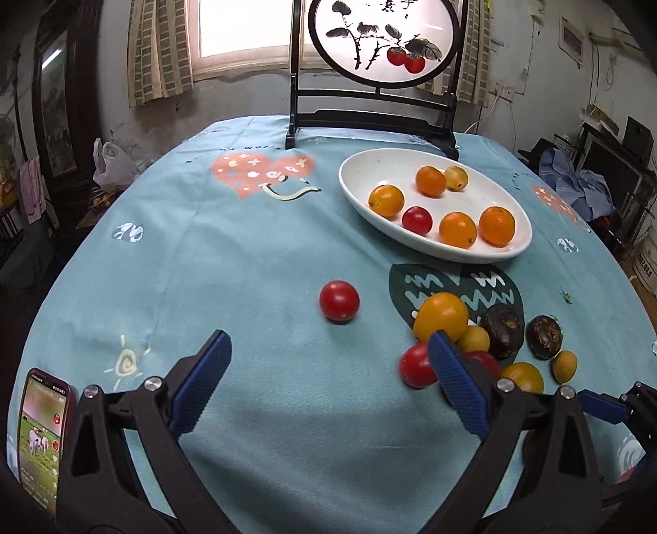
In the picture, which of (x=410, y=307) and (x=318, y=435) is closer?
(x=318, y=435)

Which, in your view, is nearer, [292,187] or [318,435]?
[318,435]

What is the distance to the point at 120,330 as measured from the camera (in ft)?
0.49

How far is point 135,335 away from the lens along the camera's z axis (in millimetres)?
151

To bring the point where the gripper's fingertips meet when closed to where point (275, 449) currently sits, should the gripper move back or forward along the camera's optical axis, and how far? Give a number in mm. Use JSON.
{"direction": "back", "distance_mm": 18}

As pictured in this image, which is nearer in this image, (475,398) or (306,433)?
(475,398)

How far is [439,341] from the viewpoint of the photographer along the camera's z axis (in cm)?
10.2

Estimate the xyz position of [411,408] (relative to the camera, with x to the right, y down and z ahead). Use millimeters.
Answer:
(52, 94, 134)

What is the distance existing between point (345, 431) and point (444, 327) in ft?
0.30

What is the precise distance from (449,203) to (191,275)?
1.040ft

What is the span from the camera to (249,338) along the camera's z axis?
6.49 inches

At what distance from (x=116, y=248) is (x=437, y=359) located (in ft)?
1.03

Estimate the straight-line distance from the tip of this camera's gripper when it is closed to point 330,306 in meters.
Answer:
0.04

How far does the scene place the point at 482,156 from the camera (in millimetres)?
503

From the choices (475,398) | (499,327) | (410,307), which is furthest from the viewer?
(410,307)

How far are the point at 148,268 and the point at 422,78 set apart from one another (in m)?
0.56

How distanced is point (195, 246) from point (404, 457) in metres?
0.25

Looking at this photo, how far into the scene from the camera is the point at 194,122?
0.95 metres

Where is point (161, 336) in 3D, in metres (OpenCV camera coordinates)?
(-0.128, 0.058, 0.156)

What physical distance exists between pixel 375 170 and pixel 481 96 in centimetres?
92.1

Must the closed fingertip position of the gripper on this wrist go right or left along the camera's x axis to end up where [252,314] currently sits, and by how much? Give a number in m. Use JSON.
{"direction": "left", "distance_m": 0.057}

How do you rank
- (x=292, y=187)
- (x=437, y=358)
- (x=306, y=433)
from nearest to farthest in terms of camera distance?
(x=437, y=358) → (x=306, y=433) → (x=292, y=187)

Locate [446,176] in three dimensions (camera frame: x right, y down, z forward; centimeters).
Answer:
(17.4, -12.3, 32.9)

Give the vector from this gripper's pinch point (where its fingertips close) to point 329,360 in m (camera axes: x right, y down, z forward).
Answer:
(0.000, 0.031, 0.028)

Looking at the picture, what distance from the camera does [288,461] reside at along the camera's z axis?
10.8 cm

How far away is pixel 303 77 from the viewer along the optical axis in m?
0.88

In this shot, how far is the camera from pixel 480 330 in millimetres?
155
